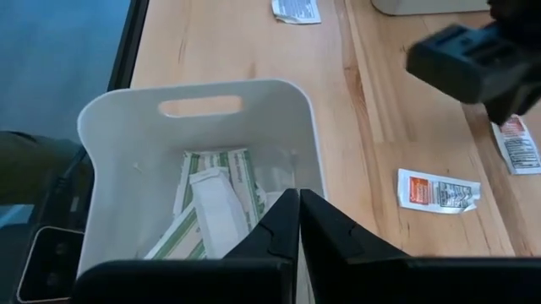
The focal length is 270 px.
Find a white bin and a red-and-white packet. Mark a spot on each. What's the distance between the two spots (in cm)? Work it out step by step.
White bin: at (111, 144), depth ≈ 18.6 cm
Red-and-white packet: at (438, 192), depth ≈ 21.9 cm
Gap across the image ≈ 24.6 cm
Depth gap = 21.9 − 18.6 = 3.3 cm
Distance = √(gap across the image² + depth gap²) = √(24.6² + 3.3²) = 24.8 cm
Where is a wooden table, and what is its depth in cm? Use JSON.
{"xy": [237, 42], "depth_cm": 28.9}
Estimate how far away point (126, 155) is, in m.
0.200
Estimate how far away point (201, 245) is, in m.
0.202
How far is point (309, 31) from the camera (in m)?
0.293
